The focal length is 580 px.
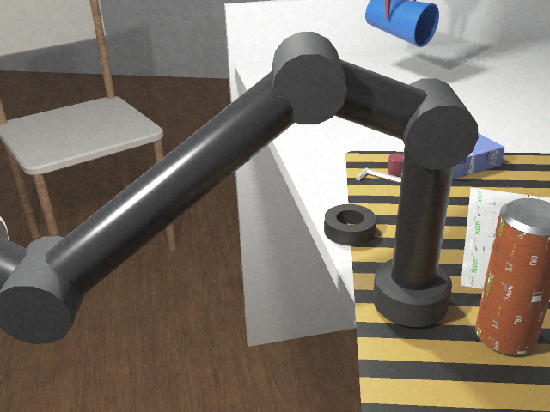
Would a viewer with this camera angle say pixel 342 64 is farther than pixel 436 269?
No

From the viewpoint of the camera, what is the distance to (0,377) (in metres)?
1.588

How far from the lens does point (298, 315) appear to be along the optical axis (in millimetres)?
1643

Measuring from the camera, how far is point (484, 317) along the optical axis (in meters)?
0.506

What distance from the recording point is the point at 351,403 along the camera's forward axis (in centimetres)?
148.4

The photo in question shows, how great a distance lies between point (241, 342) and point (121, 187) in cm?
108.5

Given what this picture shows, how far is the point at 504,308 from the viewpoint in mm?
483

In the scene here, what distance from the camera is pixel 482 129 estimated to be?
3.006ft

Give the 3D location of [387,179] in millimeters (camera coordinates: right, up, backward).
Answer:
(151, 35, -781)

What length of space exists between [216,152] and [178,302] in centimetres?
148.0

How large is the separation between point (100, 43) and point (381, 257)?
1663 mm

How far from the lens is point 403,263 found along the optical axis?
523 millimetres

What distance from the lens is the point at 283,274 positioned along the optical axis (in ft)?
5.098

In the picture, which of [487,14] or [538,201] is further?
[487,14]

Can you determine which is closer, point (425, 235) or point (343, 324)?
point (425, 235)

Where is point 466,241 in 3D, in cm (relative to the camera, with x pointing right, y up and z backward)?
(21.7, -4.0, -65.5)

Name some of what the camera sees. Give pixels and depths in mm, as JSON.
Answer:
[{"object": "hex key", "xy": [378, 175], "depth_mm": 784}, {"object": "cylinder", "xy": [395, 164], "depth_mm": 779}, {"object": "cup", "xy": [405, 20], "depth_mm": 993}]

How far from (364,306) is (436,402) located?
0.123 meters
